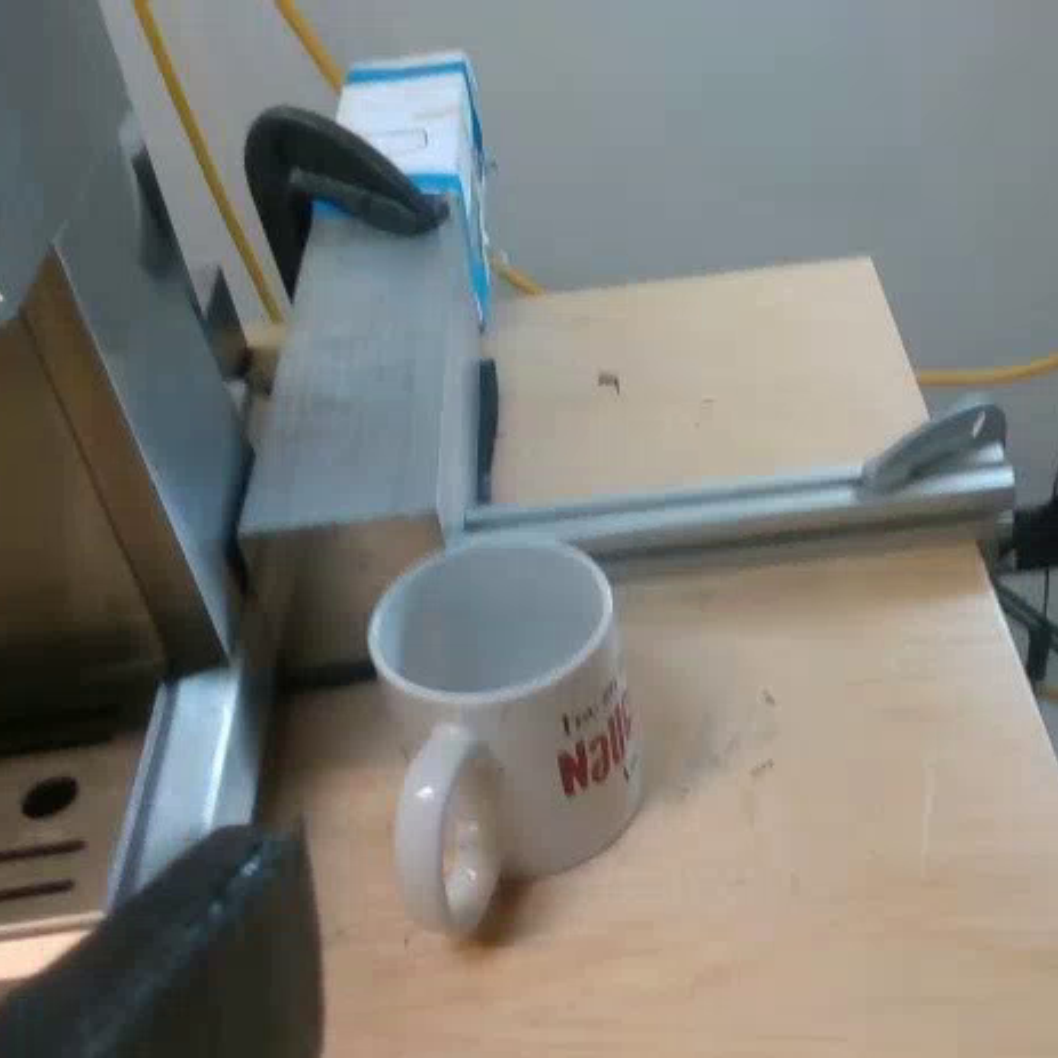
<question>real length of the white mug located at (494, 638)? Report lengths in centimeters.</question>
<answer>Probably 11.8 centimeters.</answer>
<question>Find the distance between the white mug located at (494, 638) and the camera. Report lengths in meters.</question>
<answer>Maybe 0.500 meters.</answer>
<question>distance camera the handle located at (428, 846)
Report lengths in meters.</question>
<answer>Roughly 0.418 meters from the viewpoint.</answer>
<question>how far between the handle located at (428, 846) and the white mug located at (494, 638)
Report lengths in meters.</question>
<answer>It's about 0.101 meters.</answer>
